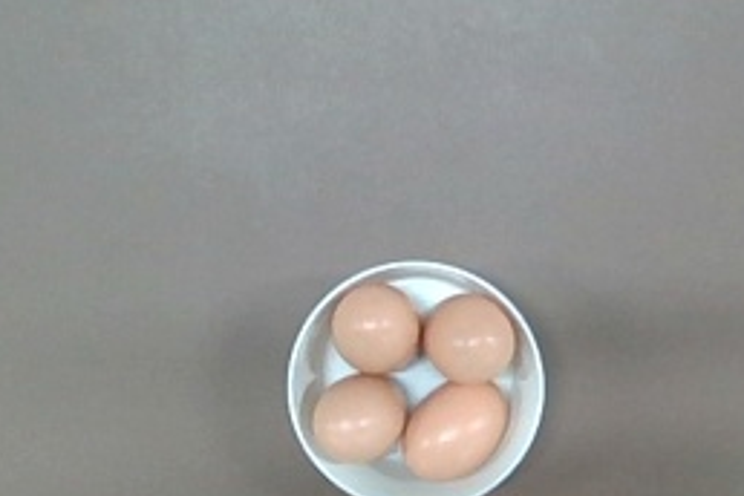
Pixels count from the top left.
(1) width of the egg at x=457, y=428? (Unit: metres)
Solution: 0.045 metres
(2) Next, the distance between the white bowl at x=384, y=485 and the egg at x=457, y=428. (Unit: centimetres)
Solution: 5.0 centimetres
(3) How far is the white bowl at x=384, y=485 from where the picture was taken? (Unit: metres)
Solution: 0.535 metres
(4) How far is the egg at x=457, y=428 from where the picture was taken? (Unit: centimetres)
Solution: 51.5 centimetres
